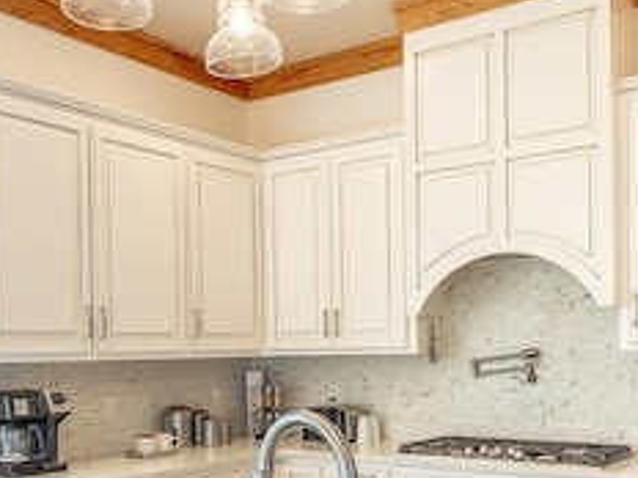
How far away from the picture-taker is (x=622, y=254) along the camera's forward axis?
347cm

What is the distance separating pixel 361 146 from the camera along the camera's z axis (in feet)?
13.6

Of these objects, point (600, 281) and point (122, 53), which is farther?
point (122, 53)

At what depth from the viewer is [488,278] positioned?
409 cm

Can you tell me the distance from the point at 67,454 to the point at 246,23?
2.42 metres

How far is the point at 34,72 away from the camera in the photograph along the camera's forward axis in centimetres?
370

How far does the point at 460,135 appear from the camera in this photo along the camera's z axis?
3818 millimetres

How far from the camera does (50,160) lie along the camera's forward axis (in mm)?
3311

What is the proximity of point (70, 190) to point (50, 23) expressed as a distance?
0.89 metres

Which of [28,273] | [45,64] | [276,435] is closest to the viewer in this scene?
[276,435]

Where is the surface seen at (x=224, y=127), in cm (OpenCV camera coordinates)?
(-57, -62, 488)

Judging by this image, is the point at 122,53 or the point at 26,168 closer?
the point at 26,168

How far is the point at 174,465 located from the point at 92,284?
0.86m

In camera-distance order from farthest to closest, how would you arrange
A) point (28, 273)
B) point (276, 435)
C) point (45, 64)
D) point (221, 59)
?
point (45, 64), point (28, 273), point (221, 59), point (276, 435)

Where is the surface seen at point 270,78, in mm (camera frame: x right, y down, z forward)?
(-303, -905, 4977)

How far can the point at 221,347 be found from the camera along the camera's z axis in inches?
159

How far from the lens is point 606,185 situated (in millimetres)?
3469

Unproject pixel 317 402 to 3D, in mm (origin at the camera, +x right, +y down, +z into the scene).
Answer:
(-19, 913, 4520)

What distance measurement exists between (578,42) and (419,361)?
1.62 metres

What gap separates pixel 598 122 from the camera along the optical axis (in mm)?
3506

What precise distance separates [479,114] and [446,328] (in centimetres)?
105

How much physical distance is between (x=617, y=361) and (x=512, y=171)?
3.11ft

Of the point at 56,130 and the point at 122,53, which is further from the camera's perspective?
the point at 122,53
